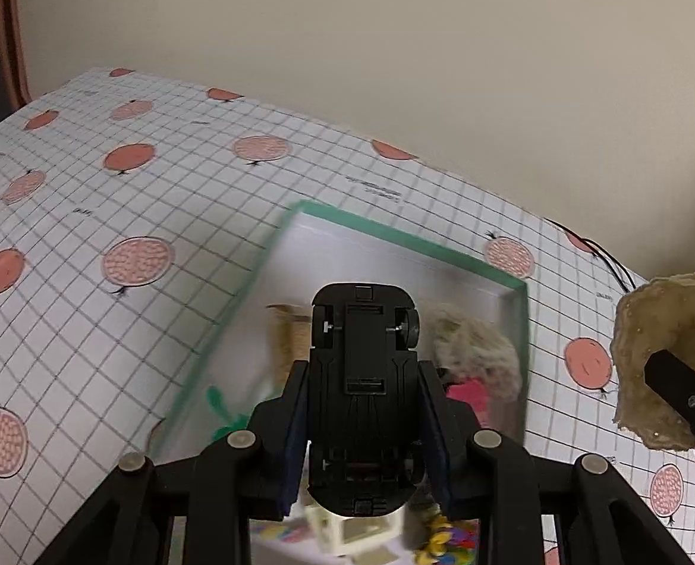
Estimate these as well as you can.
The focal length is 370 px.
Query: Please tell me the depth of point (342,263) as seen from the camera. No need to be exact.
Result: 33 cm
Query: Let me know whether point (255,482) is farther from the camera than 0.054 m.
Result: Yes
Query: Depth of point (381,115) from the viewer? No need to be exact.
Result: 48 cm
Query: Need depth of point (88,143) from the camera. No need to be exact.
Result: 39 cm
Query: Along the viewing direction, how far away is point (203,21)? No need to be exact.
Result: 46 cm
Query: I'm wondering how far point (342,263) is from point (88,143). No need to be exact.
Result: 41 cm
